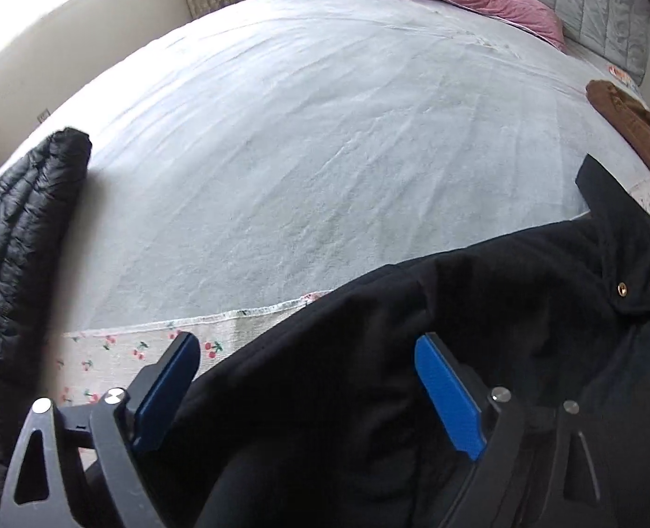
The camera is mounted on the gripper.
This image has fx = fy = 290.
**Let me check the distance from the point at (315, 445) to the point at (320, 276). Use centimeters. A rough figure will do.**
9 centimeters

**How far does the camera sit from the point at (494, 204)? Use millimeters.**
187 millimeters

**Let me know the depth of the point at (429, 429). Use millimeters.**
116 millimeters

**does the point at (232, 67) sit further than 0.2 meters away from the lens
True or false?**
True

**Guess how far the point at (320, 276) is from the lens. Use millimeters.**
165 millimeters

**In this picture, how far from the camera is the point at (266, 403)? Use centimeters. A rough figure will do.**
11 centimeters

